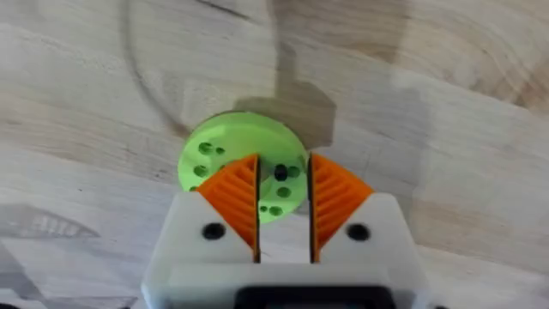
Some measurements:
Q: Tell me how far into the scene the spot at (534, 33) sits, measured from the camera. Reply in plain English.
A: That's 17.4 cm.
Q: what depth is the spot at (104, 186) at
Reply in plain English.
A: 24.5 cm from the camera.
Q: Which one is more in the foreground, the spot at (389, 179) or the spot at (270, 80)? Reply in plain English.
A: The spot at (270, 80) is nearer the lens.
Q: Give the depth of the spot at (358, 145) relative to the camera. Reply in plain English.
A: 21.8 cm, roughly.
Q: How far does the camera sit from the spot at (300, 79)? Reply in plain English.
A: Roughly 19.1 cm from the viewpoint.
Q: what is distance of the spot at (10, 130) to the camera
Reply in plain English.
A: Maybe 21.7 cm.
